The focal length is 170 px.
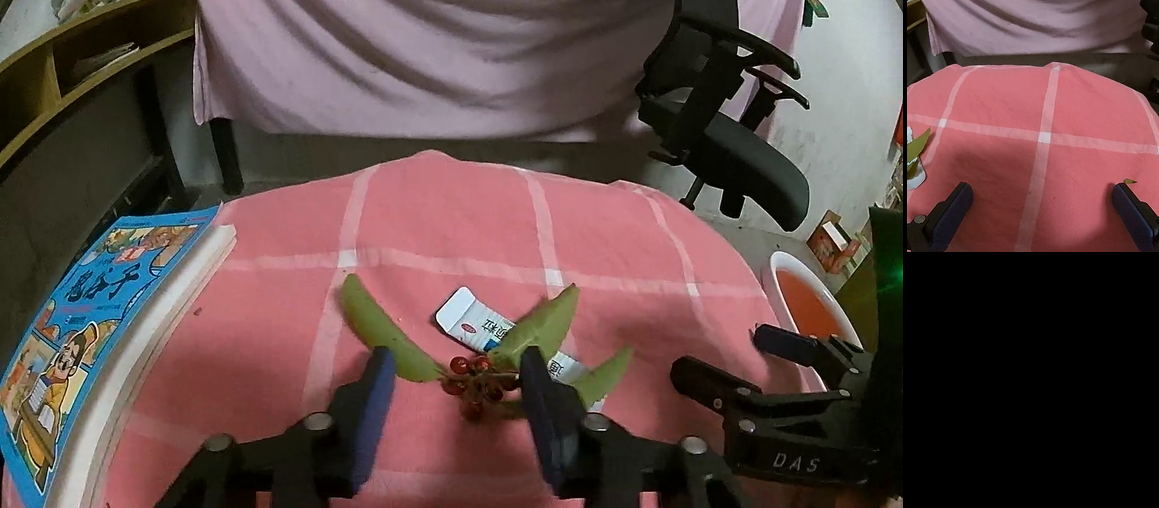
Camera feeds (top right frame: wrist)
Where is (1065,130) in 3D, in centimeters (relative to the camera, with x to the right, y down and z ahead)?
(2.5, 0.3, 13.0)

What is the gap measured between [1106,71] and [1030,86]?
0.903 metres

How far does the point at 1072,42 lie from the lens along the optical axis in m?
0.742

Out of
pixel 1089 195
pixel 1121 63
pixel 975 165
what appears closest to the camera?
pixel 1089 195

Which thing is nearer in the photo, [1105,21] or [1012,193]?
[1012,193]

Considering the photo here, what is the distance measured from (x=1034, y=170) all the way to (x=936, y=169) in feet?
0.266

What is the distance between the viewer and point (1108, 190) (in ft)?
0.318

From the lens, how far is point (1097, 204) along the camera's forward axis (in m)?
0.091

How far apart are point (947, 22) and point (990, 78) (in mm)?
827

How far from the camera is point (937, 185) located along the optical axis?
10.9cm

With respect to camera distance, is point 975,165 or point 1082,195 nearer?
point 1082,195

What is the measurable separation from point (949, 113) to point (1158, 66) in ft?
3.560

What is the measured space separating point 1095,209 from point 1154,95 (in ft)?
3.062

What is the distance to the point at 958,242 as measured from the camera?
7.8 centimetres

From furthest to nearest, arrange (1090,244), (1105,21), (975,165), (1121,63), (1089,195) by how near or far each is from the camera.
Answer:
(1121,63) → (1105,21) → (975,165) → (1089,195) → (1090,244)

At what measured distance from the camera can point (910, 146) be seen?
0.133 metres

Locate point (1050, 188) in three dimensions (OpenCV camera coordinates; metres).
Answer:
(0.011, 0.040, 0.102)

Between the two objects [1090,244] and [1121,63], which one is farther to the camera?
[1121,63]

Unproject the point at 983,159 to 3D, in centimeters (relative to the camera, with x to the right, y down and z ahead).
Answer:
(-3.8, 2.5, 12.2)

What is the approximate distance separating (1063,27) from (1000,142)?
0.764 metres

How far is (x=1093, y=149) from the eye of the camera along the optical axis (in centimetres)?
11.8

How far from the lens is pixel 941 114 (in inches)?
6.20

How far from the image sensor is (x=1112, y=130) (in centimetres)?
12.8
